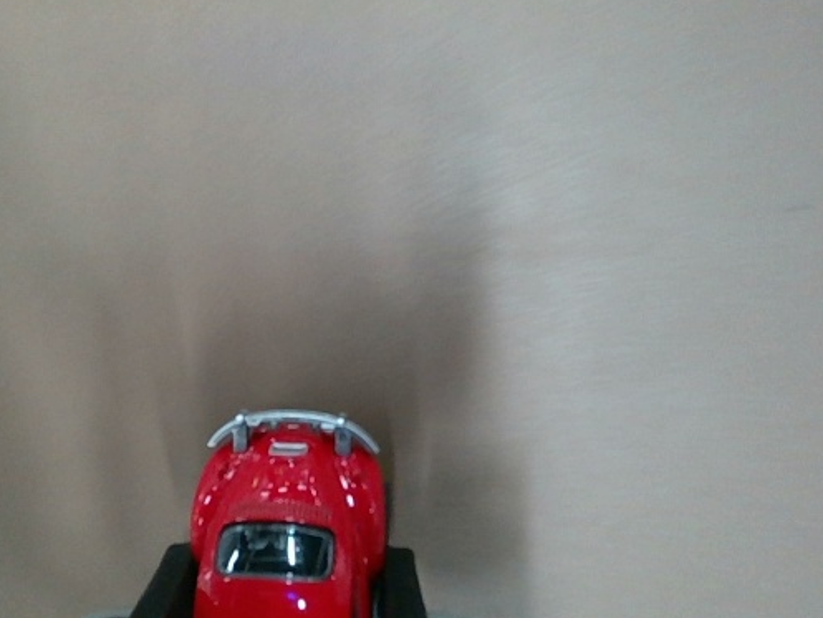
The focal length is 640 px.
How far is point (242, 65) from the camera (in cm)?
15.0
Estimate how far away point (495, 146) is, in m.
0.146
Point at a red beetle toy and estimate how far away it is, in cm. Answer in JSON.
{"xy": [288, 592], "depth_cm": 12.5}
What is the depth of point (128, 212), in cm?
15.7
